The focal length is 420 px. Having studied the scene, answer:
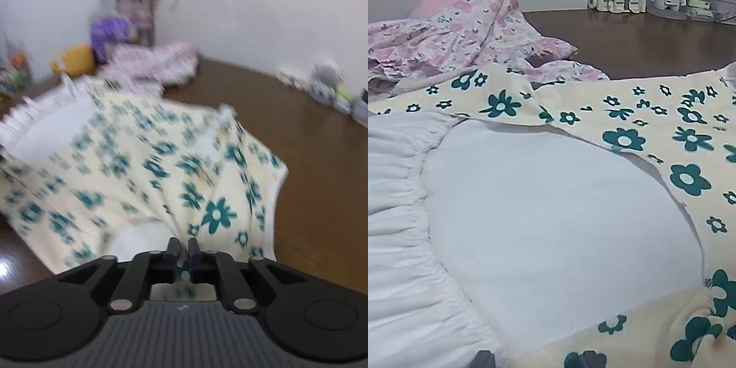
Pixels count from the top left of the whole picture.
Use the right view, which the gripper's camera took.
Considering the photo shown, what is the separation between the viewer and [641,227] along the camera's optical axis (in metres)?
0.24

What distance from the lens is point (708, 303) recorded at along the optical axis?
18.2cm

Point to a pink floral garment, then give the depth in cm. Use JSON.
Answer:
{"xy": [455, 37], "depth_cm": 46.2}

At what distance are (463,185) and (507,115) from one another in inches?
3.31

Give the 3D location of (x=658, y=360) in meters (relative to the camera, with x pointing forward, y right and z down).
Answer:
(0.158, 0.046, 0.072)

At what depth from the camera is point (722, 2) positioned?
30.42 inches

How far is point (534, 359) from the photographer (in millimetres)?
160

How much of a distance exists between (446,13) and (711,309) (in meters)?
0.46

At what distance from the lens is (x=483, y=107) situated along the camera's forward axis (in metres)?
0.34

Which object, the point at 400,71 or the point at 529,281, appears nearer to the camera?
the point at 529,281

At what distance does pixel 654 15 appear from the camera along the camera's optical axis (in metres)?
0.76

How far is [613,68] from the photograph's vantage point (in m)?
0.47

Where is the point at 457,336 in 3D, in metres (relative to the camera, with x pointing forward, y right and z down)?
(0.170, -0.042, 0.066)

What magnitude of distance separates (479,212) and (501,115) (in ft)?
0.36

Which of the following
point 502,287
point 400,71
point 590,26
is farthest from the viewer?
point 590,26

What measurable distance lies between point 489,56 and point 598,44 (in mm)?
165

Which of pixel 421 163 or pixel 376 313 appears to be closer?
pixel 376 313

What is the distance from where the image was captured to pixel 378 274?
19.6cm
